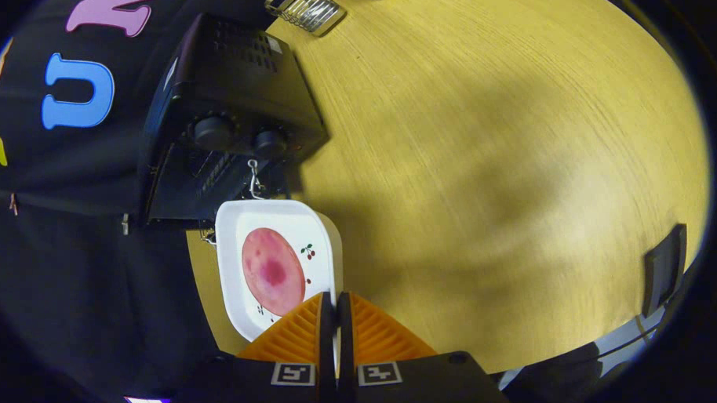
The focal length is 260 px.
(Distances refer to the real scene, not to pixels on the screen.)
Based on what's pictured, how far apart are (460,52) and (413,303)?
30.5cm

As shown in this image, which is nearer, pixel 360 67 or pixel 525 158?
pixel 525 158

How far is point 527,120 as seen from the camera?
178mm

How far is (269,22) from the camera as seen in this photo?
52.3 centimetres

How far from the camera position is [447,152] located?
23.1cm

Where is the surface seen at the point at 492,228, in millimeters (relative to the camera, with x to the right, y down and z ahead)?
(120, 28, 207)

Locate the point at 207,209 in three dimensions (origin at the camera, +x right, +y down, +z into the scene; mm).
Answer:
(-256, 18, 384)

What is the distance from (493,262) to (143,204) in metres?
0.45

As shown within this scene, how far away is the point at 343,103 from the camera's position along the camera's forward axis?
0.31 meters

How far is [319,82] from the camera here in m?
0.34

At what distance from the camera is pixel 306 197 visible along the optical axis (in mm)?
352

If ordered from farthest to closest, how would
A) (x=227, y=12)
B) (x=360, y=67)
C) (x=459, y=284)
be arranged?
(x=227, y=12), (x=360, y=67), (x=459, y=284)

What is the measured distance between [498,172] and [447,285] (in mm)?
132

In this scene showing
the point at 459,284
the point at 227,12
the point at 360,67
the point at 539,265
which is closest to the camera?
the point at 539,265

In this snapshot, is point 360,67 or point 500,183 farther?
point 360,67

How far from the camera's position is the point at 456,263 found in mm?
229

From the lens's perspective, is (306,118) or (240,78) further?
(306,118)

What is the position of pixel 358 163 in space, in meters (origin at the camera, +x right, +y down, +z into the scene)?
(0.001, -0.051, 0.296)

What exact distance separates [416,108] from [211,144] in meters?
0.21

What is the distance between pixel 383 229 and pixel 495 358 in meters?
0.21

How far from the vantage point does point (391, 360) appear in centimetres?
7.9

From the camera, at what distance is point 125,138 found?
636 millimetres

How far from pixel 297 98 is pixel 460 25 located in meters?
0.22
